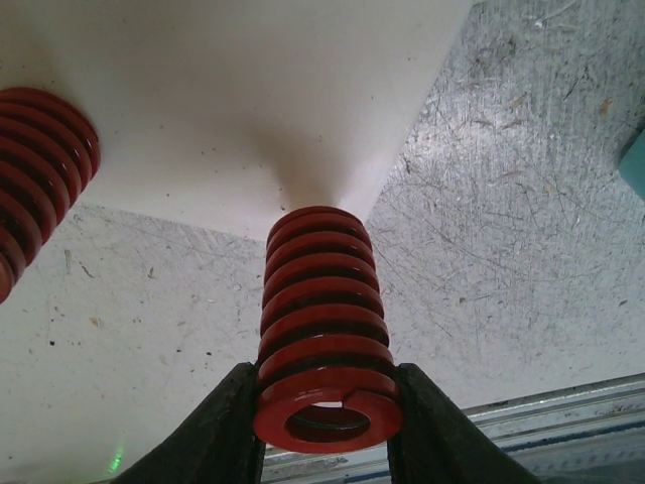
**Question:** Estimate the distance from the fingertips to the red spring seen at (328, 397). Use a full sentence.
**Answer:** The red spring seen at (328, 397) sits 2.0 centimeters from the gripper's fingertips.

